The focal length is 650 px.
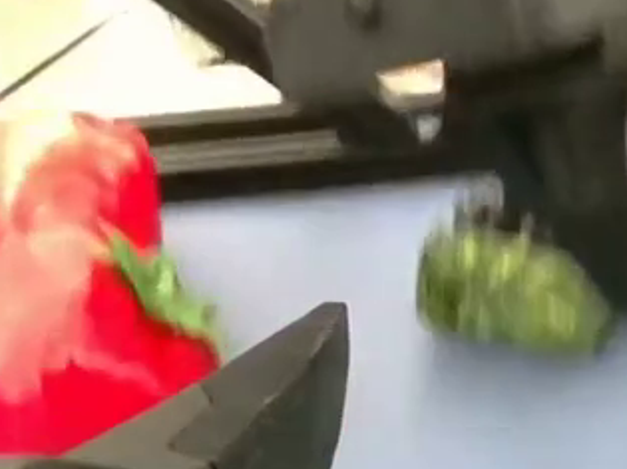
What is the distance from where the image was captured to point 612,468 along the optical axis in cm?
15.0

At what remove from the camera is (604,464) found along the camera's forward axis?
15.1 cm

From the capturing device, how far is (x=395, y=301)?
21.6cm

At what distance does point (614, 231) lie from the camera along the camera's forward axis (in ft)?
0.483

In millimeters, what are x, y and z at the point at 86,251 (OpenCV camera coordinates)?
(-49, 4, 156)

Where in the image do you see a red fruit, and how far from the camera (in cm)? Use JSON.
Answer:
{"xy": [34, 283], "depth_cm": 15.0}

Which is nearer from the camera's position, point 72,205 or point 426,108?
point 72,205

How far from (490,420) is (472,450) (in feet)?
0.035

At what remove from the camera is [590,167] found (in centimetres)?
13.9

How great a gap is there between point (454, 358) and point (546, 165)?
0.232 feet

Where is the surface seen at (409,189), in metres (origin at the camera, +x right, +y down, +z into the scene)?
(0.041, -0.019, 0.274)

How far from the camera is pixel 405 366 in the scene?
0.627 feet

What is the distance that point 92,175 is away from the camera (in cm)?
19.3

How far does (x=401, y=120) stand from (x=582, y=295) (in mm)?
126

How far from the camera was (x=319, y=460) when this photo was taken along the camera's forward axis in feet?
0.297

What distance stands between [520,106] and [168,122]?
0.711 ft

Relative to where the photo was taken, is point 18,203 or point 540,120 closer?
point 540,120

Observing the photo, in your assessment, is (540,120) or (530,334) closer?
(540,120)
